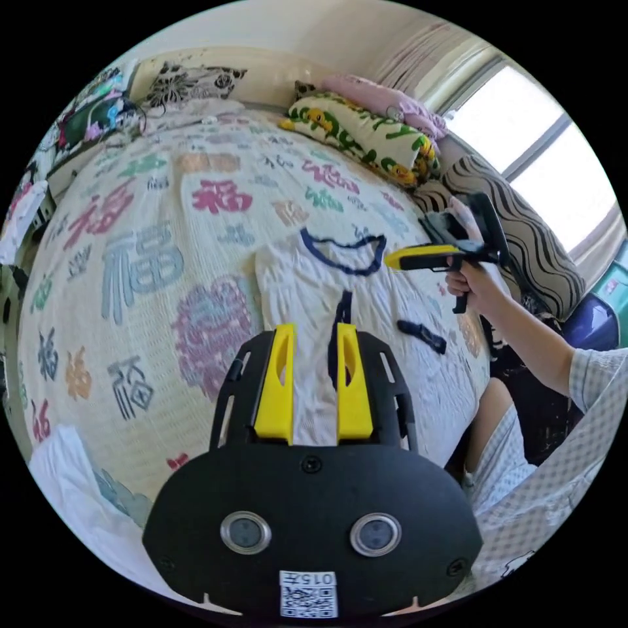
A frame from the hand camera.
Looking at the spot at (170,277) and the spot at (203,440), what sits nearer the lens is the spot at (203,440).
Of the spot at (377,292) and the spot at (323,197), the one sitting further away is the spot at (323,197).
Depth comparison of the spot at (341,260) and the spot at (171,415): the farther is the spot at (341,260).
